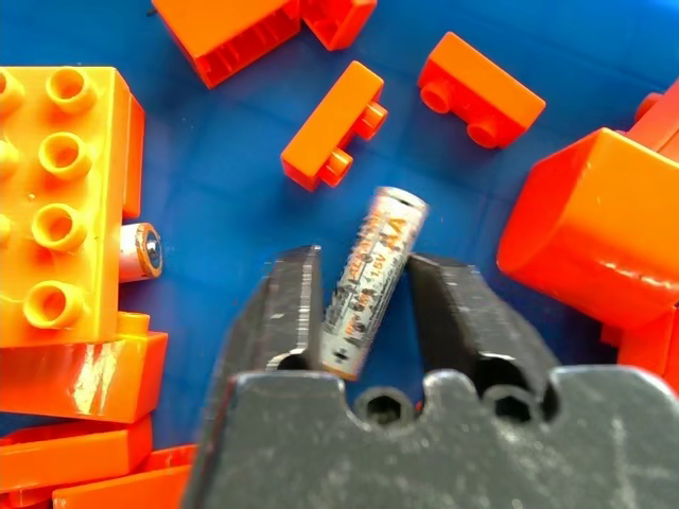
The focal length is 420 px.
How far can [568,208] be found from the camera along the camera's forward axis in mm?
86

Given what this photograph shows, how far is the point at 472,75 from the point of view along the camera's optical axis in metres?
0.11

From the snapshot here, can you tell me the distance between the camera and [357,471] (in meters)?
0.04

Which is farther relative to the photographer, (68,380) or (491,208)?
(491,208)

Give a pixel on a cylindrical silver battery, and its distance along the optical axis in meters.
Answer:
(373, 278), 0.104 meters

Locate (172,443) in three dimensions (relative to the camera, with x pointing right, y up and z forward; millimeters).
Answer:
(-41, -48, 104)

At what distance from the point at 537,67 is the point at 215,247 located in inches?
4.37

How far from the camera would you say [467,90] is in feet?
0.37

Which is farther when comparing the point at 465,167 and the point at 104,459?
the point at 465,167

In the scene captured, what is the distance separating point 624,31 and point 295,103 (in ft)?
0.35

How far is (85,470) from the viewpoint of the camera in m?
0.09

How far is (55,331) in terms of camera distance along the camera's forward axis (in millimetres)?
82

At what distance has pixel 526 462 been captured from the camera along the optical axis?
0.152 feet

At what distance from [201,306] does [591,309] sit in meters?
0.10

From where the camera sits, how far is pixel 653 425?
0.05m

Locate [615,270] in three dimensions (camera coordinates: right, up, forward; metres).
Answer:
(0.059, -0.004, 0.087)

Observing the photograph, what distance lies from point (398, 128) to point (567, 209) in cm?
5.4
